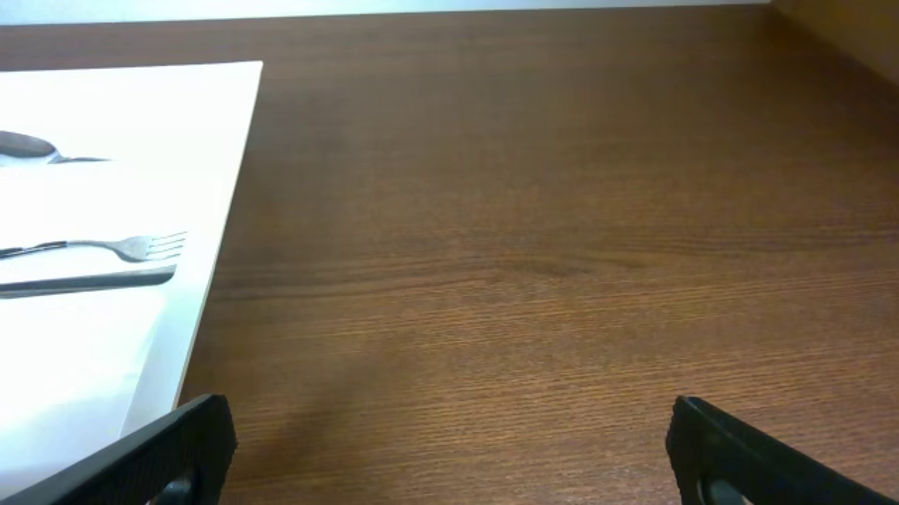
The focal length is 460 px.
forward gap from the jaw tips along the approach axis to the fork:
7.5 inches.
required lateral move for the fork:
Left.
